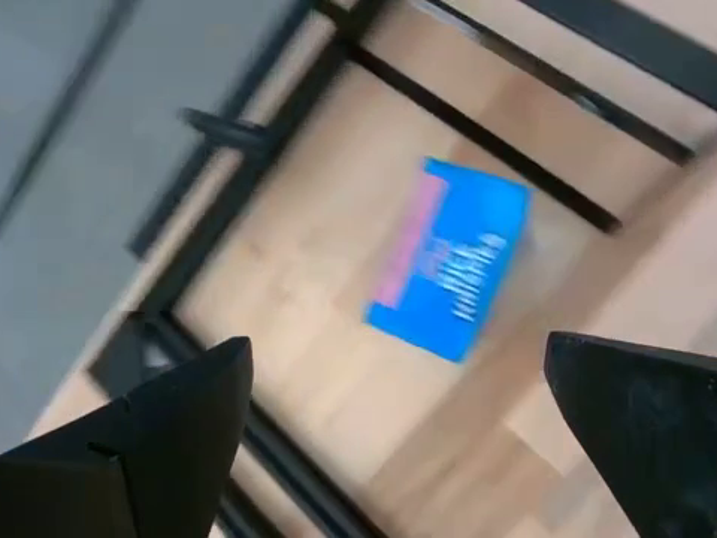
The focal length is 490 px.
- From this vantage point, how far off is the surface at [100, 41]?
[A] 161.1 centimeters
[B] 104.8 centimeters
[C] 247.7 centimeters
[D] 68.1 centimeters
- A
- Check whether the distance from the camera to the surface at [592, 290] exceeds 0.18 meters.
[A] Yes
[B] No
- A
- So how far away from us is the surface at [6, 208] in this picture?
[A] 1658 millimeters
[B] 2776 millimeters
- A
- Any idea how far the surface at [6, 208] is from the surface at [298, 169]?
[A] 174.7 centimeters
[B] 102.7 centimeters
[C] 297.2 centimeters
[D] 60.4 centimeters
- A
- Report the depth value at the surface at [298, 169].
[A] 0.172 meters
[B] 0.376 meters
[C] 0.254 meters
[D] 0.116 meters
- B
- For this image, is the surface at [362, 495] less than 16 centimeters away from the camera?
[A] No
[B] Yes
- A
